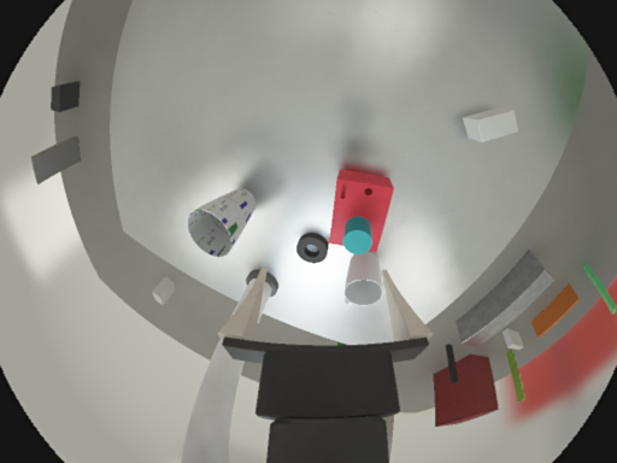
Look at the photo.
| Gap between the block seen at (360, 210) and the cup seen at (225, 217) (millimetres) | 151 millimetres |
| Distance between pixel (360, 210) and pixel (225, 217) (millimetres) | 211 millimetres |
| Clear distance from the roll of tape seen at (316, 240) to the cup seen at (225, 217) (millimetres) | 107 millimetres |
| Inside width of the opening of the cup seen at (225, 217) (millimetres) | 90 millimetres |
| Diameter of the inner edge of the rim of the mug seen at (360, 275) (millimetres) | 71 millimetres |
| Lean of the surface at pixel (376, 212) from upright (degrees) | 90° |
